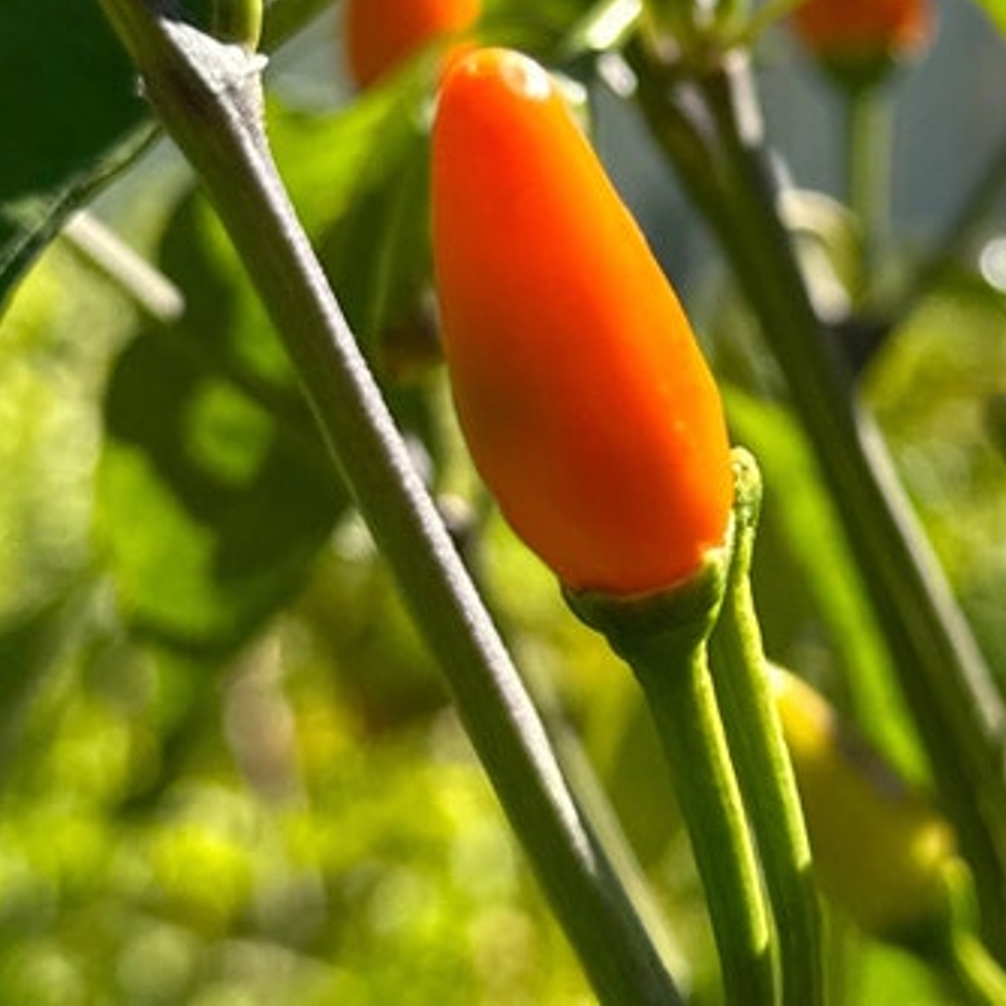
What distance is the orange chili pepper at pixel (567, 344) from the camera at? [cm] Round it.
19

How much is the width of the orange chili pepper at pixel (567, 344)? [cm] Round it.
1

